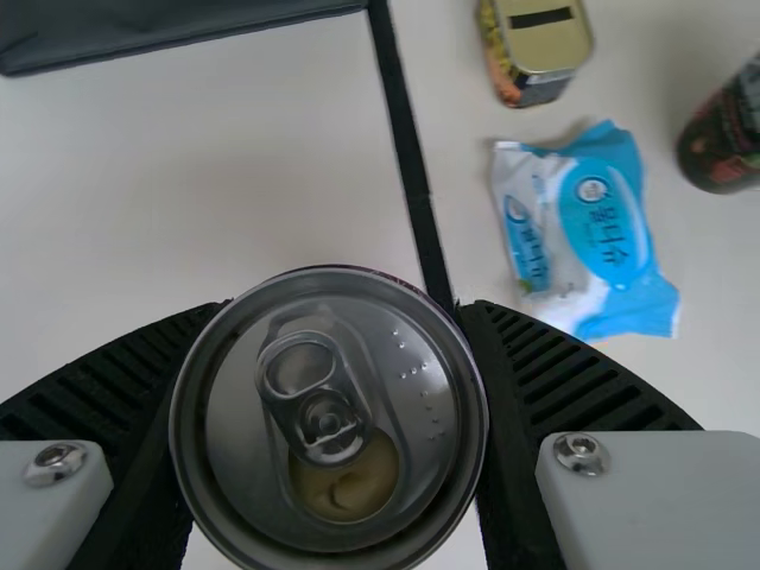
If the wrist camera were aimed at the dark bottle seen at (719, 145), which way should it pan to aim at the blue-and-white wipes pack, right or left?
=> Left
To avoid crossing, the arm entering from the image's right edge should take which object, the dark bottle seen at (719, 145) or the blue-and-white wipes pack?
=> The dark bottle
